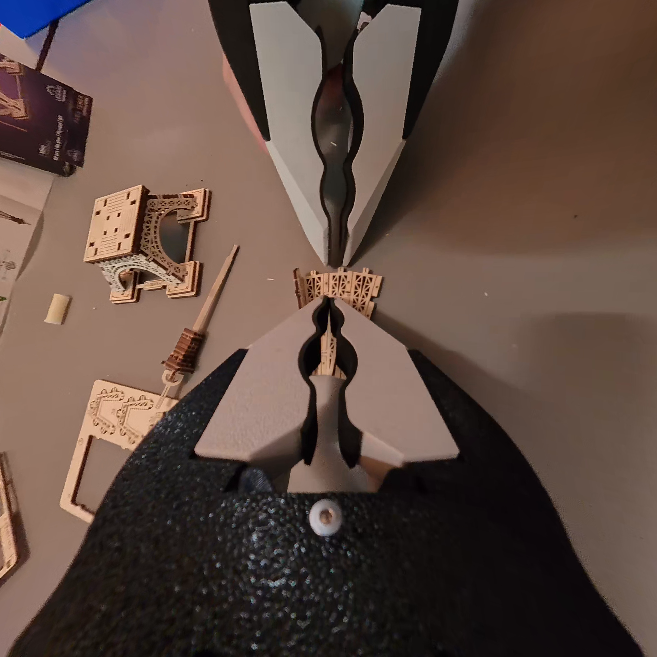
Operator: How far off is point (646,366) from whoever took this picture? Write numbers in words.
Robot: eleven centimetres
Operator: What distance separates point (123,10) from the camera? Write numbers in words.
Robot: thirty-one centimetres
Operator: Which one is more in the foreground, point (258,61) or point (347,207)?
Robot: point (258,61)
